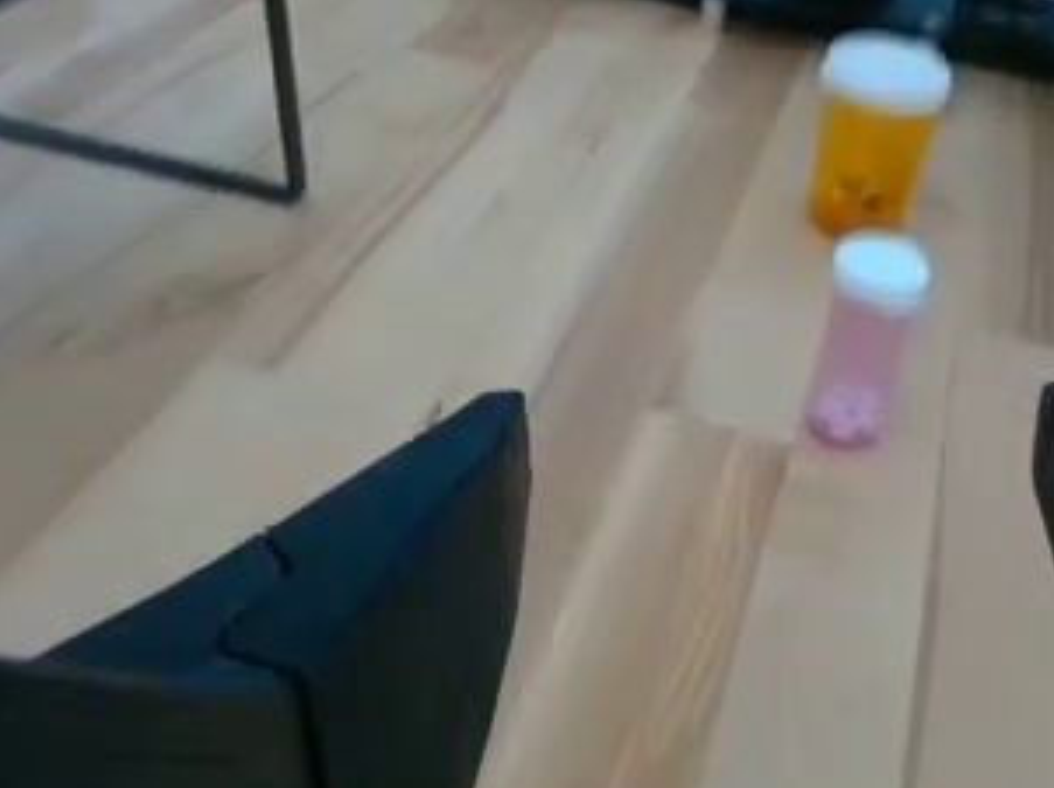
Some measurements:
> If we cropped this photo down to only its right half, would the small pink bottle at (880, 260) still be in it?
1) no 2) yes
2)
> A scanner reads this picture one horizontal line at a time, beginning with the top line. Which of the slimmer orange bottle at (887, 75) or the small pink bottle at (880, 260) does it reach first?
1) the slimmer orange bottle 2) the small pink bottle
1)
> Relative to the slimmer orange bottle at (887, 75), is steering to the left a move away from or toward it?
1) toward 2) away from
2)
